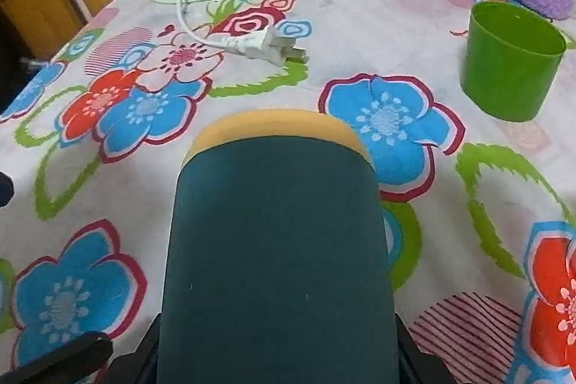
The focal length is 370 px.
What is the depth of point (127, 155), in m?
0.191
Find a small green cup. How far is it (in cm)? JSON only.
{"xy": [516, 50], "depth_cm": 12.4}
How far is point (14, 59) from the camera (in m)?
0.646
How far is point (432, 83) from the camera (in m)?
0.178
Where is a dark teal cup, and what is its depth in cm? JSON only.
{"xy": [278, 354], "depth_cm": 7.5}
